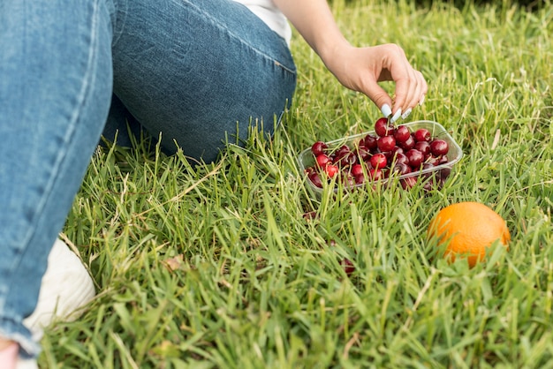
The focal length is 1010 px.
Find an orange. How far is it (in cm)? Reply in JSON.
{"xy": [468, 230], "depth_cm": 96.2}
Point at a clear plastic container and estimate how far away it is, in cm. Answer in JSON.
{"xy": [404, 178], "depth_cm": 108.2}
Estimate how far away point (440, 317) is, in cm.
89.3
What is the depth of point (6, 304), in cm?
82.8
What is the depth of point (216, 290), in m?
0.940
